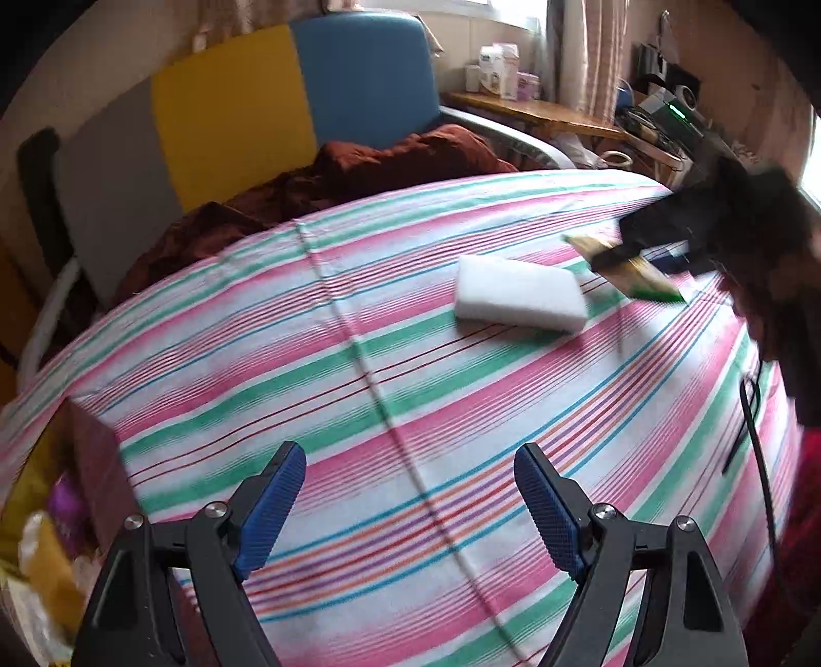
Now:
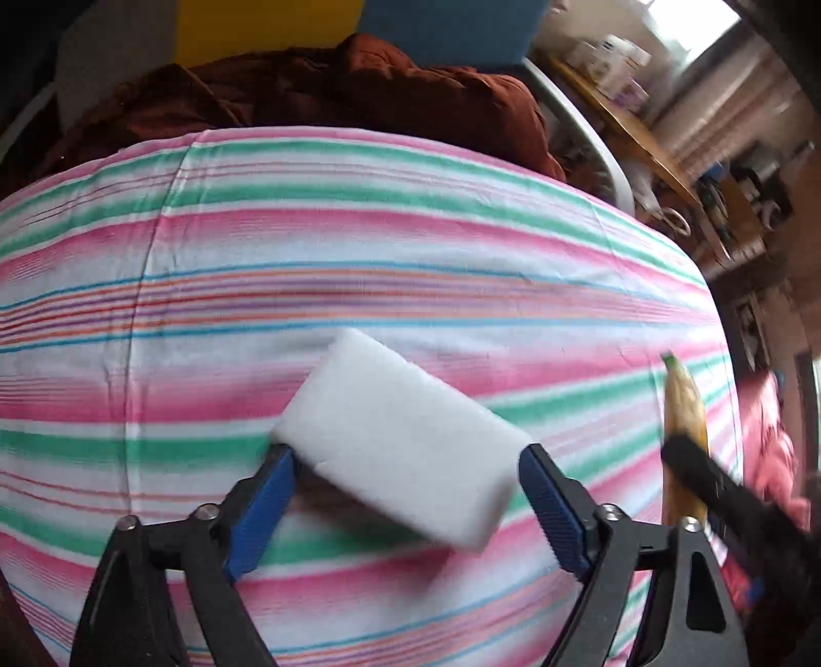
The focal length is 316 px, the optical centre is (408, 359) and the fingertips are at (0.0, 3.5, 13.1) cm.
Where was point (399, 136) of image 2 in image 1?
[413, 187]
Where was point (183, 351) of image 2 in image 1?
[373, 296]
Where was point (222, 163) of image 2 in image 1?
[331, 225]
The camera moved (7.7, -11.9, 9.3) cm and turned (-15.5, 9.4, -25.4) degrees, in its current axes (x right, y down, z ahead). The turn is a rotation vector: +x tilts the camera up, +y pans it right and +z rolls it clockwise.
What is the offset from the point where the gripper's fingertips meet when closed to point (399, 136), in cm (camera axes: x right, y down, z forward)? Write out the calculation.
Match in image 1: (413, 187)
Lens distortion: too large to triangulate
Depth ~ 20.4 cm
Right of the camera ~ -0.7 cm
Down from the camera ~ -17.7 cm
Offset = (right, down, depth) - fingertips = (-0.7, -17.7, 20.4) - (0.0, 3.5, 13.1) = (-0.7, -21.2, 7.3) cm
Between the fingers? no
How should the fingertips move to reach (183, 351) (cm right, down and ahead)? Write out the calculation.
Match in image 1: (373, 296)
Lens distortion: too large to triangulate
Depth ~ 11.7 cm
Right of the camera ~ -10.3 cm
Down from the camera ~ -0.4 cm
Offset = (right, down, depth) - fingertips = (-10.3, -0.4, 11.7) - (0.0, 3.5, 13.1) = (-10.3, -3.9, -1.4) cm
Between the fingers? no
